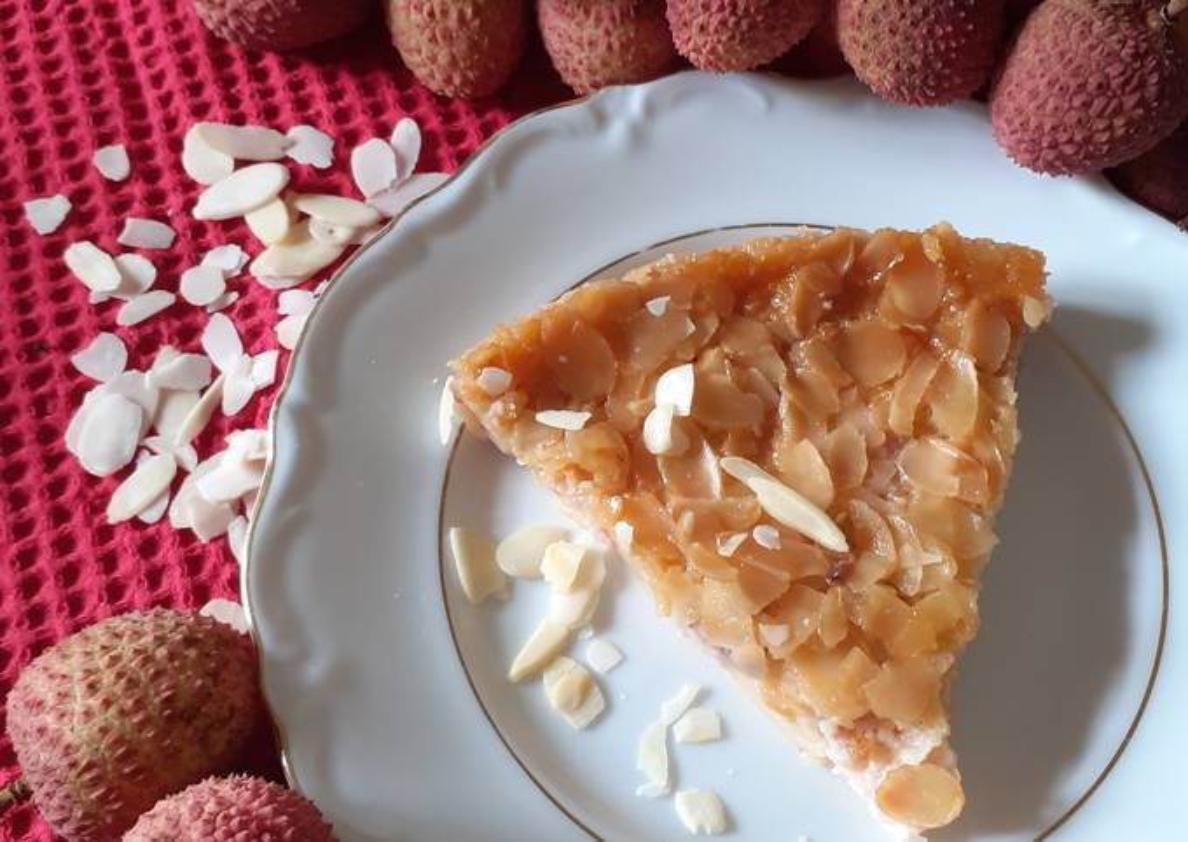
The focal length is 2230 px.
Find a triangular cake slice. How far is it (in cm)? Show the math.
Pixel: (794, 467)
Edge pixels: (642, 268), (961, 807)
Span in pixels = sqrt((961 - 642)**2 + (807 - 268)**2) = 626 px
Actual span ~ 11.0 cm
Distance = focal length * actual span / span in pixels = 2230 * 11.0 / 626 = 39.2 cm
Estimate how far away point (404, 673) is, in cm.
38.3
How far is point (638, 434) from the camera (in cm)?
39.3
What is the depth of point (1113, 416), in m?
0.408
